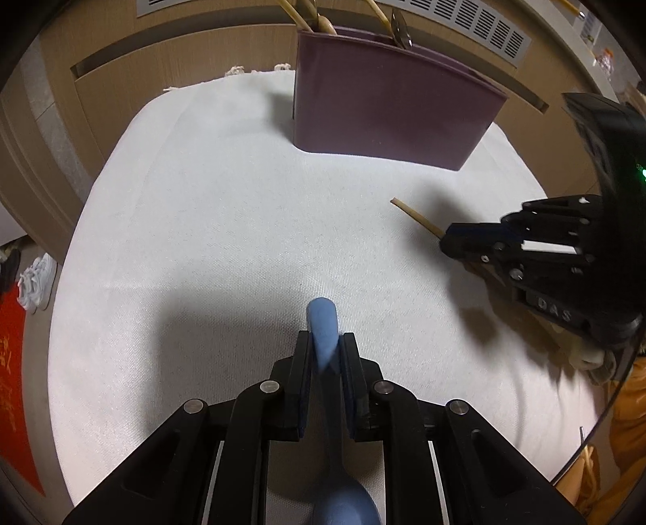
Input: Please give distance of the purple holder at column 387, row 101 from the blue spoon at column 321, row 323. [cm] Tell me briefly.
Output: 16.2 centimetres
Input: Please give distance of point column 375, row 342 from the white cloth at column 210, row 225. [cm] Tell me briefly.
Output: 12.2 centimetres
Input: Please give distance of point column 196, row 103 from point column 345, row 251. [cm] Tell me briefly.
Output: 25.5 centimetres
Input: Please give distance of point column 227, row 136 from point column 185, row 461. [cm] Tell me briefly.
Output: 23.1 centimetres
Input: Please give distance of point column 265, row 134 from point column 460, row 343. [cm] Tell me briefly.
Output: 22.7 centimetres
Input: Camera-to-white cloth at column 210, row 225 range (cm)? Tell me briefly.
Output: 14.6 centimetres or so.
Input: closer to camera: the purple holder at column 387, row 101 or point column 185, row 461? Tell me briefly.
Output: Point column 185, row 461, it seems.
Input: Depth to point column 265, row 134, please. [cm] Tell me briefly.
Output: Somewhere near 19.5 centimetres.
